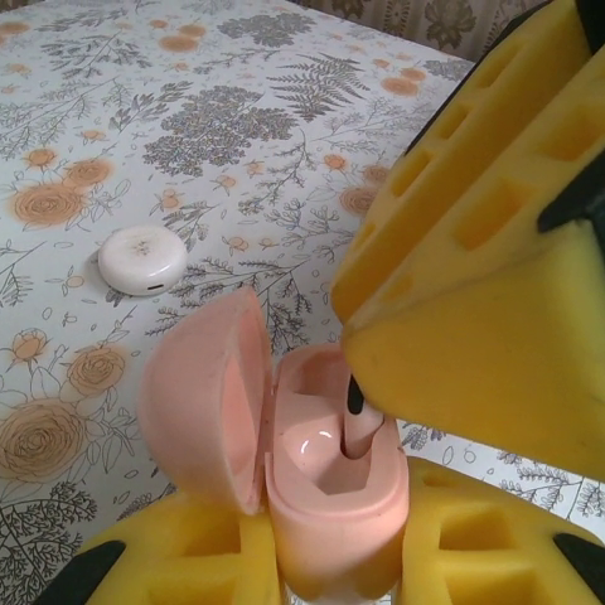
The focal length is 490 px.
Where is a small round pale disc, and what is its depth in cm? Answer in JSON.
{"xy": [144, 261], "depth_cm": 27.4}
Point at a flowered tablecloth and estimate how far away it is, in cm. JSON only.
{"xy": [73, 114], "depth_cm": 39.9}
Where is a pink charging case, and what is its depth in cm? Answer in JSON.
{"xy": [332, 506], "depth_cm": 6.2}
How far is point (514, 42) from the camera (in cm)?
8.7
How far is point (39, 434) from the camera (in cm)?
22.2
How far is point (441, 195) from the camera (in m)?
0.083
